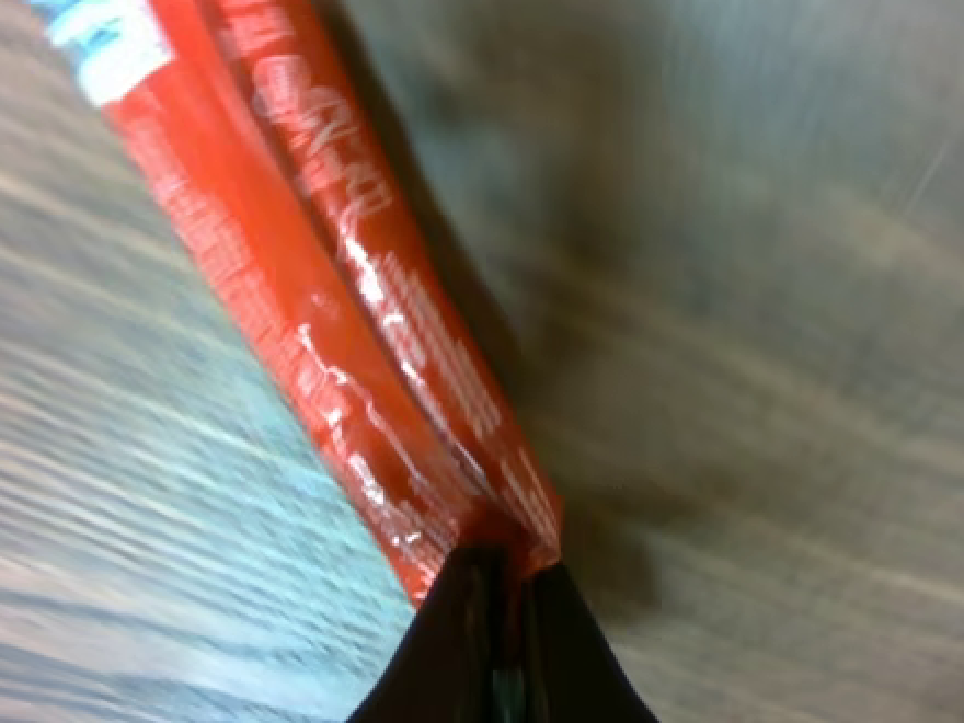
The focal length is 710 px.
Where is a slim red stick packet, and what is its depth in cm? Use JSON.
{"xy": [310, 259], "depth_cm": 8.5}
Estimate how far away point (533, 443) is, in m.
0.100
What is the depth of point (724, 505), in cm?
10.2
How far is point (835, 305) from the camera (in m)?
0.092
